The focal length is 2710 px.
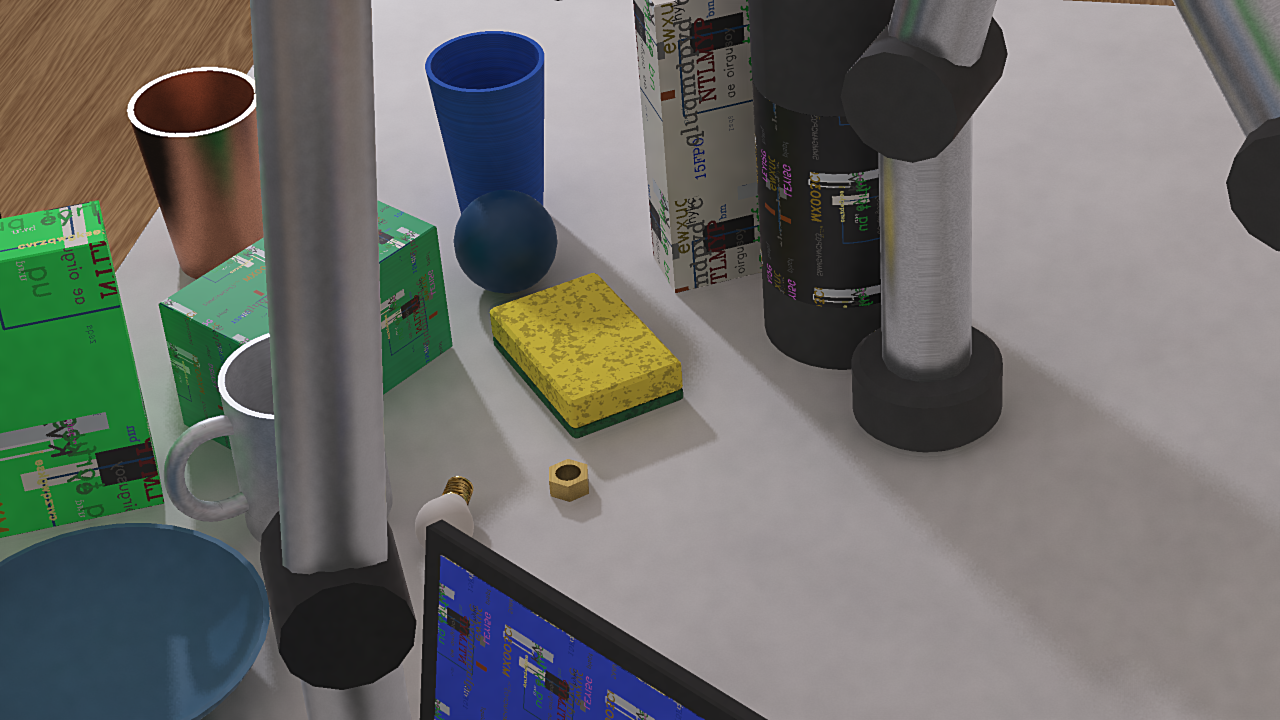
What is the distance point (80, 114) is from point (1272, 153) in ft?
8.710

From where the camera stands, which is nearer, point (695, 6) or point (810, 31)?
point (810, 31)

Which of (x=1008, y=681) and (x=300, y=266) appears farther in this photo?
(x=1008, y=681)

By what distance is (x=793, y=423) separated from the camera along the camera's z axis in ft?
4.547

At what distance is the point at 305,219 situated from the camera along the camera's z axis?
97.1 centimetres

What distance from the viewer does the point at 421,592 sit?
4.266ft

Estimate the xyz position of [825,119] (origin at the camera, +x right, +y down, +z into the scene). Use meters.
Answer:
(0.091, -0.118, 1.329)

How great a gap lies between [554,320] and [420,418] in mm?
88

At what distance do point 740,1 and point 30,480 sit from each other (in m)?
0.432

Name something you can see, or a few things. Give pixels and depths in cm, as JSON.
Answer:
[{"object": "cup", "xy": [204, 163], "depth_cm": 146.9}, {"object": "nut", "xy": [566, 474], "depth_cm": 135.9}]

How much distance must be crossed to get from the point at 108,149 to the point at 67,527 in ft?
7.142

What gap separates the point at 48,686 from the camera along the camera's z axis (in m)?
1.259

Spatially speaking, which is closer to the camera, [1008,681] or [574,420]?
[1008,681]

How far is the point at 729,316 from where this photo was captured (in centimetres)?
146.5

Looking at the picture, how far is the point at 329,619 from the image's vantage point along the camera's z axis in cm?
106.6

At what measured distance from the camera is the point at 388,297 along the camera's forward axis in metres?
1.403

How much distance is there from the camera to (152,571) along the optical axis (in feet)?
4.275

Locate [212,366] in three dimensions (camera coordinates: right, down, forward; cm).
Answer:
(-21.6, 0.3, 136.8)
